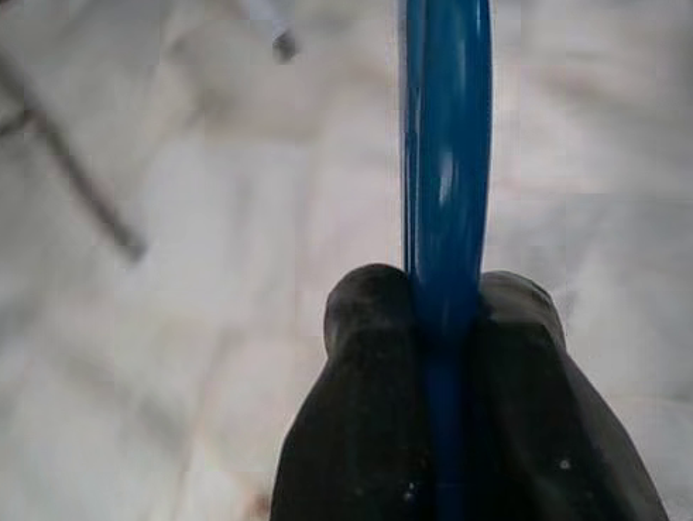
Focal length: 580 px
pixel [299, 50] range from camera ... 88.9 cm.
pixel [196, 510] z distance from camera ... 75.2 cm.
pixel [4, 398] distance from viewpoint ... 87.3 cm.
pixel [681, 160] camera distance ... 76.6 cm.
